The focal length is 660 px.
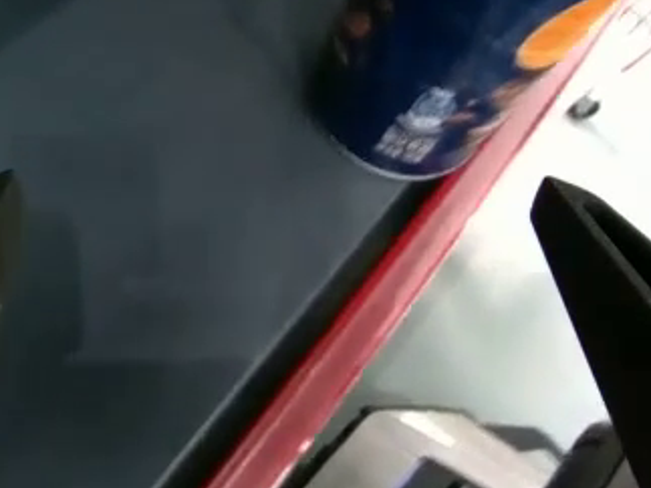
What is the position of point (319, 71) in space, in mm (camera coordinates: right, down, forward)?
(-3, -62, 239)

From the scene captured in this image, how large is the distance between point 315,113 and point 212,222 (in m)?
0.06

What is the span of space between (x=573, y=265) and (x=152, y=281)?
124 millimetres

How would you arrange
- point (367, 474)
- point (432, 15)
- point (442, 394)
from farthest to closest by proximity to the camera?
point (442, 394), point (367, 474), point (432, 15)

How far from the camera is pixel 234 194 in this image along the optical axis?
217mm

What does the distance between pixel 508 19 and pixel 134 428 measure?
0.477ft

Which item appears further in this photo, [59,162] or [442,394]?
[442,394]

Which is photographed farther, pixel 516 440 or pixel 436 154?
pixel 516 440

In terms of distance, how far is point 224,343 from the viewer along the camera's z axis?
0.20 meters

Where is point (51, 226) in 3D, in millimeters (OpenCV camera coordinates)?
(-85, -5, 197)

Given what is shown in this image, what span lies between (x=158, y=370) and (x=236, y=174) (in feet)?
0.23

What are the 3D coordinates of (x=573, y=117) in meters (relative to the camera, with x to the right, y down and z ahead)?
(0.556, -0.289, 1.603)

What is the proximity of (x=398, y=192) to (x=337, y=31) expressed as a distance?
0.06 metres

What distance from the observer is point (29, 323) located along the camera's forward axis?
184 millimetres

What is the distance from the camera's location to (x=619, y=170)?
1.57 m

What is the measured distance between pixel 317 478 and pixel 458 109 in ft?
2.57

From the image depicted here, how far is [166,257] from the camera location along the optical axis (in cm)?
20.3

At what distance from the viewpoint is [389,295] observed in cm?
23.1

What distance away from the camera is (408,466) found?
929 mm

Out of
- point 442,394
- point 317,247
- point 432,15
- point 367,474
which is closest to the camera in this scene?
point 432,15

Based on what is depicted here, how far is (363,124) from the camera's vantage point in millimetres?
220

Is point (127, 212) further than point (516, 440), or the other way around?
point (516, 440)

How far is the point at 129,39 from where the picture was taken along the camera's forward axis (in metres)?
0.23
